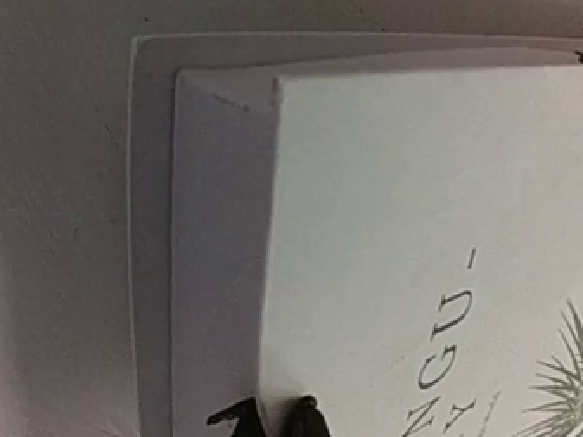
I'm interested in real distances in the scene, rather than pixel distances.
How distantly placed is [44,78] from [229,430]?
89 millimetres

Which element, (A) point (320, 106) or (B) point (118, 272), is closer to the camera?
(A) point (320, 106)

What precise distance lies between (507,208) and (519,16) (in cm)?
10.8

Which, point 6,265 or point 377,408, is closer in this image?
point 377,408

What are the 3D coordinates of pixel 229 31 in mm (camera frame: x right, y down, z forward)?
(-16, -47, 144)

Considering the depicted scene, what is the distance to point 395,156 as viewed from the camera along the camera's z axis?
0.089 meters

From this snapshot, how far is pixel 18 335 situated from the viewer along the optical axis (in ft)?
0.506

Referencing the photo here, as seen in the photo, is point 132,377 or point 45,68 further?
point 132,377

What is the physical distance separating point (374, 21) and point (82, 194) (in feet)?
0.313

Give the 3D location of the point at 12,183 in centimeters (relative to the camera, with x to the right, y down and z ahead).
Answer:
(-6.9, -0.7, 13.6)

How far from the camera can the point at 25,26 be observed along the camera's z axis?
0.394 ft

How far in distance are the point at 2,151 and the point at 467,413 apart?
0.135 meters

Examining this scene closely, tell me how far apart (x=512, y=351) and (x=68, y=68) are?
0.442 feet

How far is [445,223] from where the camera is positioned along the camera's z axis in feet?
0.342

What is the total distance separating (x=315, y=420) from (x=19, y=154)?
0.094 meters

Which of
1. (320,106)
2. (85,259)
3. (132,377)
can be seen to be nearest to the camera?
(320,106)

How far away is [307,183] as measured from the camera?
0.080 meters

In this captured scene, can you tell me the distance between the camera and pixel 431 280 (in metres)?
0.109

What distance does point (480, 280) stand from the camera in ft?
0.398

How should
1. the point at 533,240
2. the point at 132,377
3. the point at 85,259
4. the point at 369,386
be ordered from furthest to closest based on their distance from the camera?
the point at 132,377, the point at 85,259, the point at 533,240, the point at 369,386

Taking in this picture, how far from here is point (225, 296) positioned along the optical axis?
9.1 cm

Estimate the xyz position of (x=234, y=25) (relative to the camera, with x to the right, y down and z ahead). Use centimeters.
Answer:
(-1.5, -4.9, 14.4)

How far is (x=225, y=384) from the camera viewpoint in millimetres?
97
